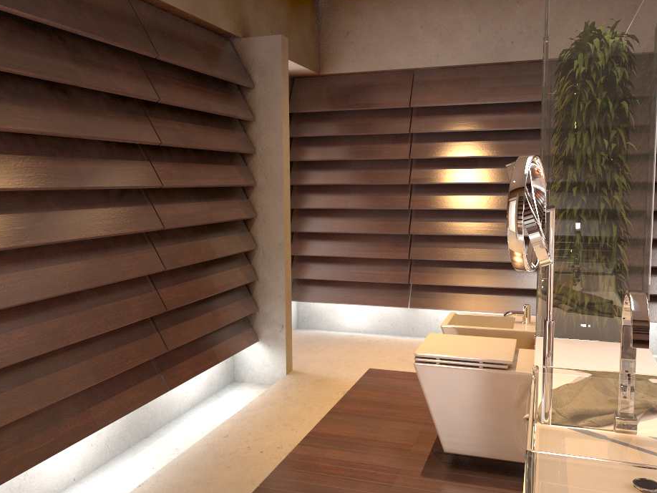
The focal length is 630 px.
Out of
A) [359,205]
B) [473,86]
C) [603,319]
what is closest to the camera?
[603,319]

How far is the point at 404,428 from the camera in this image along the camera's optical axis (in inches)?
118

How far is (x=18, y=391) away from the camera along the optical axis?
2135 mm

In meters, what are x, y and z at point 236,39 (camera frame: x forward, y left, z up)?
(3.72, 0.54, 1.21)

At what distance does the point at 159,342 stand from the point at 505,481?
159 centimetres

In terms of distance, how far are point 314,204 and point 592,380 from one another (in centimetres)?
396

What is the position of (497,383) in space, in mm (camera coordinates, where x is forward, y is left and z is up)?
(2455, -650, -530)

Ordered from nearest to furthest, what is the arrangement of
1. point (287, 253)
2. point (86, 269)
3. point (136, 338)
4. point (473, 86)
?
point (86, 269) < point (136, 338) < point (287, 253) < point (473, 86)

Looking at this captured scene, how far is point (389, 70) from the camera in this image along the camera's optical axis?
4839 millimetres

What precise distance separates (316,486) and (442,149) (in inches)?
115

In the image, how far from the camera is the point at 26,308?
221 centimetres

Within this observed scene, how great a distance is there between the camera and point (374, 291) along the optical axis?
499 cm

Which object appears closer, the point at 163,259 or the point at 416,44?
the point at 163,259

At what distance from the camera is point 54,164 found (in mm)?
2271

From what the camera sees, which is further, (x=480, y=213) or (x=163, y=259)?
(x=480, y=213)

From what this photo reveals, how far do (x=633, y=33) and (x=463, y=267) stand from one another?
2842 millimetres

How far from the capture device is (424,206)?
4749 millimetres

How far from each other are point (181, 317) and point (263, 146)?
1.17 metres

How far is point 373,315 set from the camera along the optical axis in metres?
5.15

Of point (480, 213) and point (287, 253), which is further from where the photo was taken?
point (480, 213)

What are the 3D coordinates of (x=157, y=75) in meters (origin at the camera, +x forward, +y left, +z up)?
(2.90, 0.78, 0.78)

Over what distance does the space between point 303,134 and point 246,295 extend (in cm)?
170

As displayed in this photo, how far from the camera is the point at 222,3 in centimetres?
348
